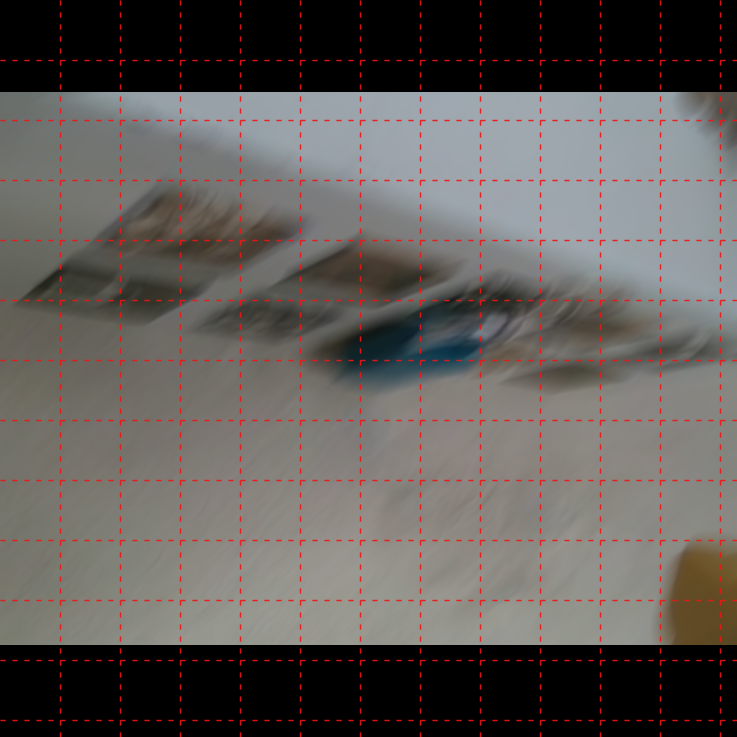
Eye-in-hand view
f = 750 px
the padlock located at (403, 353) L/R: Right
